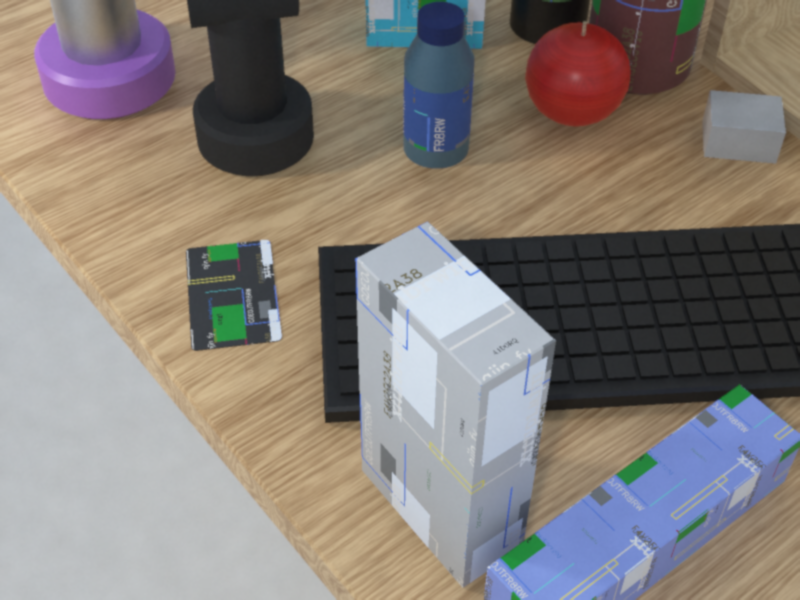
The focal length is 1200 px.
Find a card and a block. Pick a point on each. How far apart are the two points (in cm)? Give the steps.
Card: at (232, 295), depth ≈ 74.5 cm
Block: at (743, 126), depth ≈ 81.3 cm
Gap across the image ≈ 35.5 cm
Depth gap = 81.3 - 74.5 = 6.8 cm
Total distance = √(gap across the image² + depth gap²) = √(35.5² + 6.8²) = 36.1 cm
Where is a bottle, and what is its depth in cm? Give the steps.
Location: (438, 88)
Opposite edges: (404, 84), (472, 85)
Size in the image = √((472 - 404)² + (85 - 84)²) = 68 px
Actual size ≈ 4.4 cm
Depth = focal length × actual size / size in the image = 1200 × 4.4 / 68 = 77.6 cm
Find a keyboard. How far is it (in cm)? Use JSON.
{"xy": [619, 313], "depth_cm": 71.5}
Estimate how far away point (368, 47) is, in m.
0.92
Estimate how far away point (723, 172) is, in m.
0.82
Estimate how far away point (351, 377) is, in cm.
68.2
